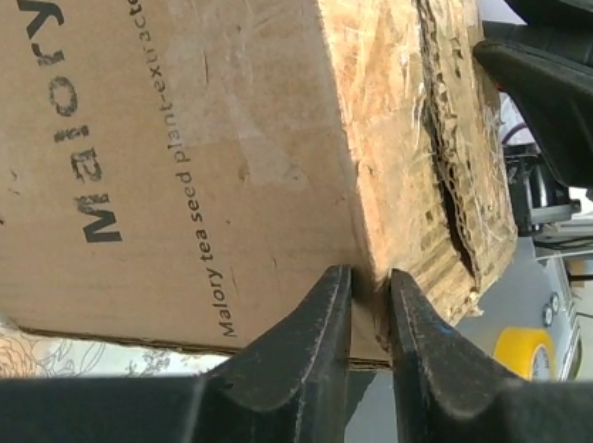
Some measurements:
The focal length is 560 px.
Query: Would you say the box at (211, 94) is less than 1.8 inches from the gripper's fingertips?
Result: no
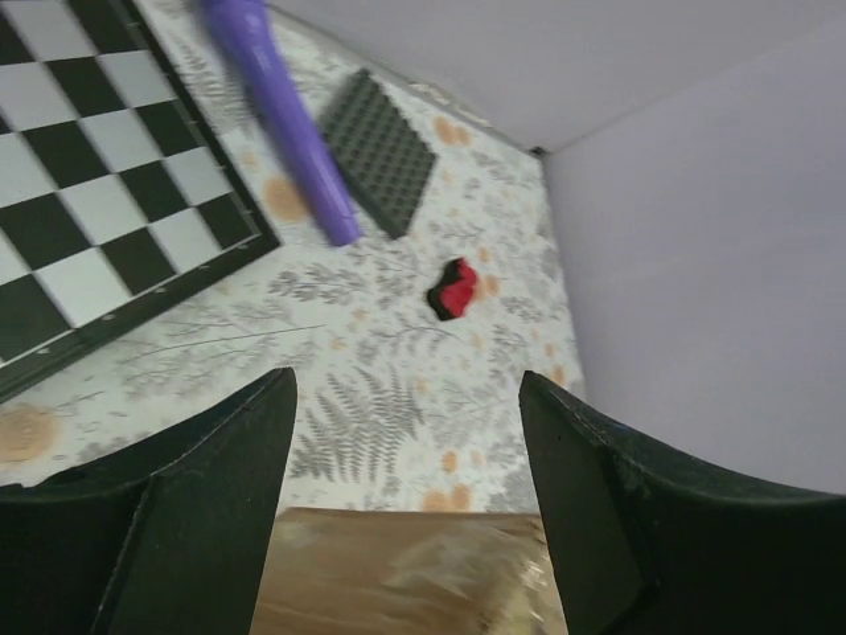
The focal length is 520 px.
Query: Would you say the purple cylinder at (239, 27) is less than 30 inches from the gripper's fingertips?
Result: yes
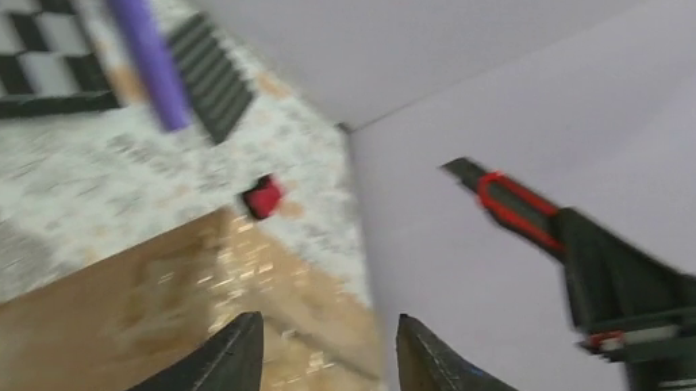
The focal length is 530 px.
Query: Would you say the box at (61, 348) is less than 3 inches from the gripper's fingertips?
Result: no
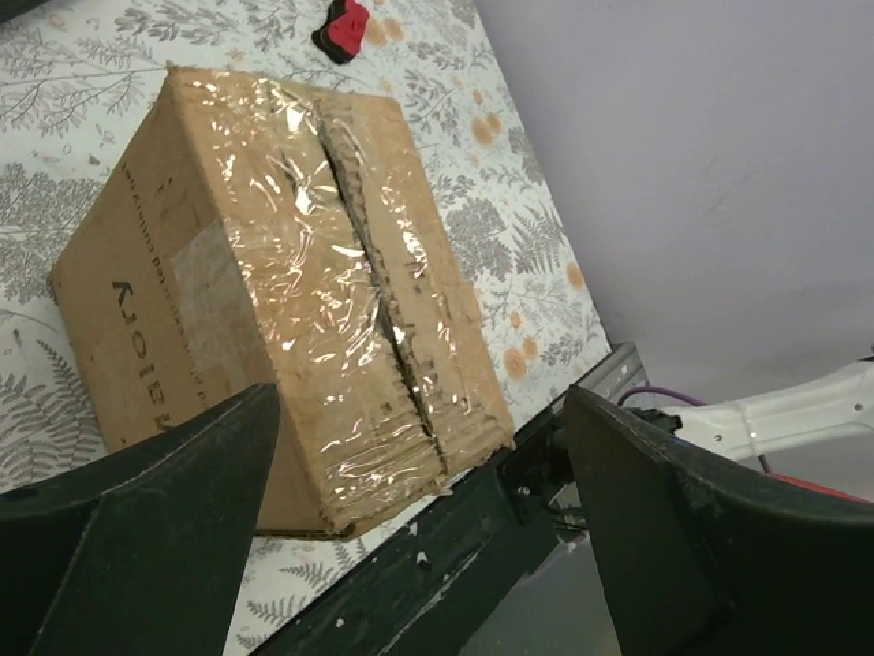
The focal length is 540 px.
Query: Would you say the box at (262, 242) is less than 6 inches from the gripper's fingertips?
Result: yes
